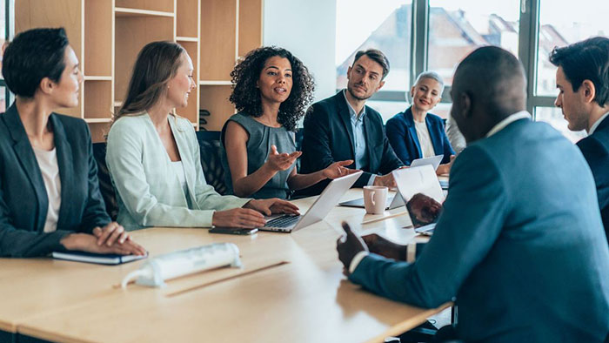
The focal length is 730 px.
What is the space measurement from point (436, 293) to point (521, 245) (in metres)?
0.21

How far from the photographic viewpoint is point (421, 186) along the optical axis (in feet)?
8.64

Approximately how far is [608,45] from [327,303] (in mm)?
1482

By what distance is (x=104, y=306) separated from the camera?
157cm

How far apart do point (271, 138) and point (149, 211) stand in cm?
109

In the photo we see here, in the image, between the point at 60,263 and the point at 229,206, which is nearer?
the point at 60,263

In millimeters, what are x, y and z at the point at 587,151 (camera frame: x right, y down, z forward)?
(897, -62, 2316)

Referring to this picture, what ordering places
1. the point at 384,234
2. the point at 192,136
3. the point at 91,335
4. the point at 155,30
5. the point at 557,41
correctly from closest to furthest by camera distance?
the point at 91,335 < the point at 384,234 < the point at 192,136 < the point at 155,30 < the point at 557,41

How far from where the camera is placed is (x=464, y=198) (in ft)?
5.02

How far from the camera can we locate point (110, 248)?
6.38 feet

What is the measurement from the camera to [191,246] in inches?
84.5

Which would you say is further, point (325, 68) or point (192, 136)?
point (325, 68)

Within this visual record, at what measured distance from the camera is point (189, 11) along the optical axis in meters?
5.16

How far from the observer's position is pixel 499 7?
614 cm

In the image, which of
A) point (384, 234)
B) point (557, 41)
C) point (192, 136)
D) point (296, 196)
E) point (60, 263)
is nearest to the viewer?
point (60, 263)

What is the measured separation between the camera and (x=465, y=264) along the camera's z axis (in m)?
1.54

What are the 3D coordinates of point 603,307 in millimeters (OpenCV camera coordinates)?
(694, 316, 1697)

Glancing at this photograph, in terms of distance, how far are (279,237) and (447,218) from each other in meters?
0.87

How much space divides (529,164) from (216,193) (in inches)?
61.9

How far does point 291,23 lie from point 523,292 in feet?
15.5

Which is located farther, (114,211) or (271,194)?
(271,194)

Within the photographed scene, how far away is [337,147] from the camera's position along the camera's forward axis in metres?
4.04

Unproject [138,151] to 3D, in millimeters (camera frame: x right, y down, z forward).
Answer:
(-591, -70, 2605)
